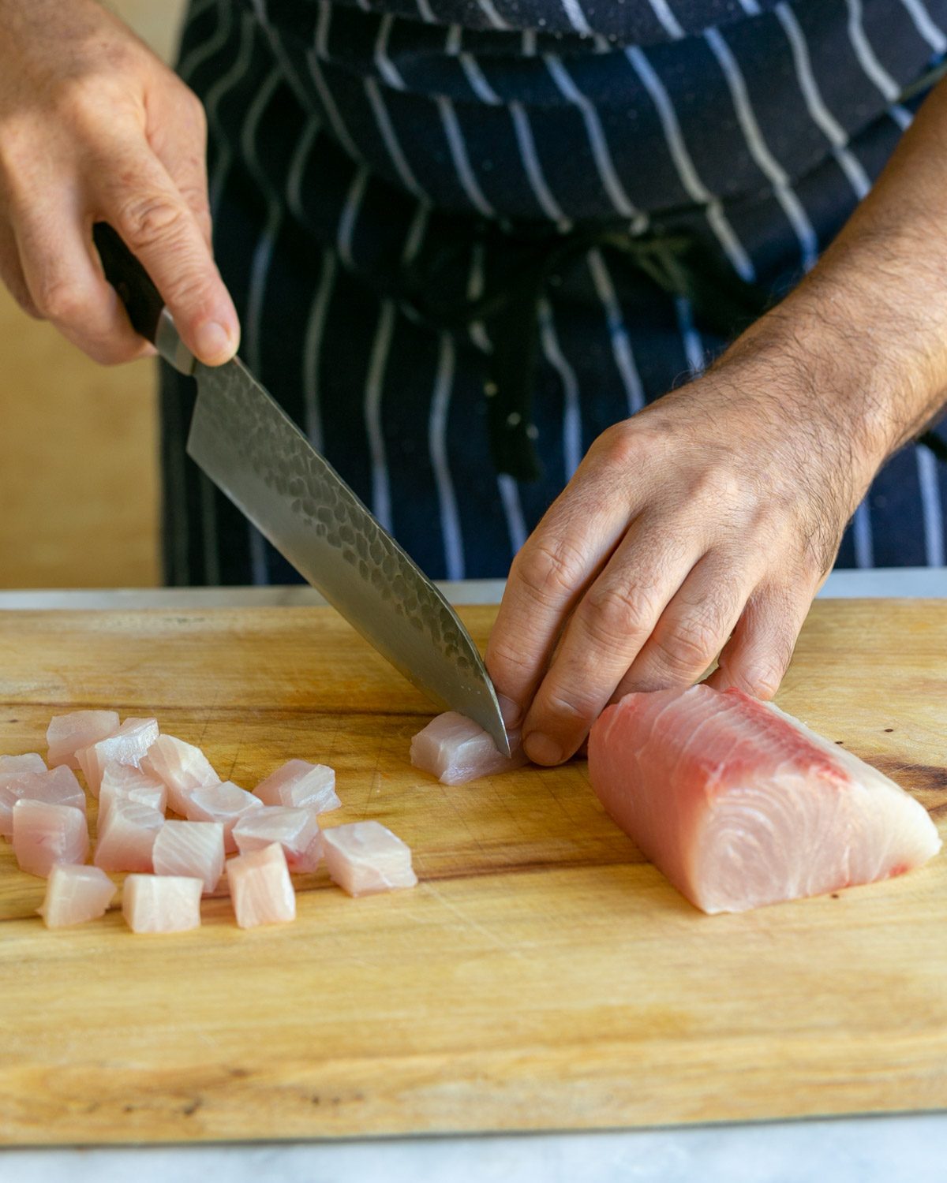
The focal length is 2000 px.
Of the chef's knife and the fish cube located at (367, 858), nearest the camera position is the fish cube.
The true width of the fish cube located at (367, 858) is 0.024 meters.
